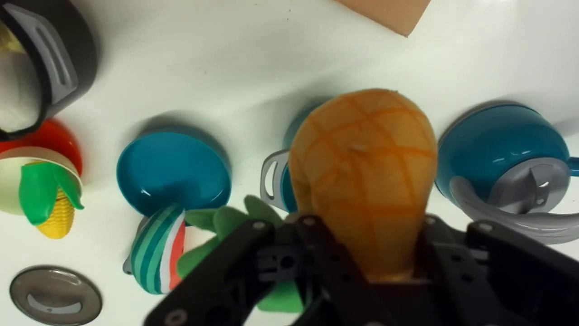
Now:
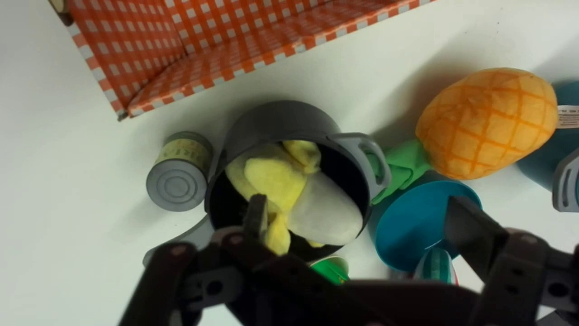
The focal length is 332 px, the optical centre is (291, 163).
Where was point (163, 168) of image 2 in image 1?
out of view
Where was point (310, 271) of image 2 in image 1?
on the gripper
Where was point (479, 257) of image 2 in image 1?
on the gripper
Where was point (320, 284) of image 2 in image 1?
on the gripper
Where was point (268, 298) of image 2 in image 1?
on the gripper
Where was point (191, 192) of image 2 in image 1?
out of view
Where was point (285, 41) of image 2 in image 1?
out of view
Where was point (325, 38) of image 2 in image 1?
out of view
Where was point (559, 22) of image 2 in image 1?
[349, 37]
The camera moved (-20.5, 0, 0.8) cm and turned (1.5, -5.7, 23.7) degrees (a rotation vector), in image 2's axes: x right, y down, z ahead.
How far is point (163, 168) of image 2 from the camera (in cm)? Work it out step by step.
Match in image 1: out of view, so can't triangulate
Estimated depth ≈ 23.3 cm
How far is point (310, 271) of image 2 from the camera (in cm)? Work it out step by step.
Match in image 1: it moves with the camera, so can't triangulate
Estimated depth ≈ 9.2 cm
